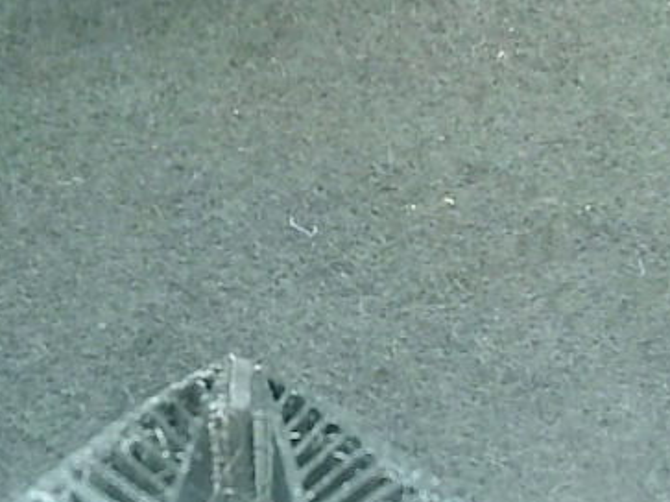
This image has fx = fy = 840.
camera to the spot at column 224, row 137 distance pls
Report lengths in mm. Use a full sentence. From the lens, the spot at column 224, row 137 is about 148 mm away.
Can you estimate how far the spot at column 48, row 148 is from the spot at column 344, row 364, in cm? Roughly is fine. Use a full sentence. The estimated distance from the spot at column 48, row 148 to the spot at column 344, row 364 is 7 cm.
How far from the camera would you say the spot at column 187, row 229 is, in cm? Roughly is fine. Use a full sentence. The z-distance from the camera to the spot at column 187, row 229 is 15 cm.
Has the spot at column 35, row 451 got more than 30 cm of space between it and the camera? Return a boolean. false
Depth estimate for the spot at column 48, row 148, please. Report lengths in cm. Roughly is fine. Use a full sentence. From the lens, the spot at column 48, row 148 is about 15 cm away.
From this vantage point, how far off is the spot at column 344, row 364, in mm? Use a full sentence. The distance from the camera to the spot at column 344, row 364 is 145 mm.
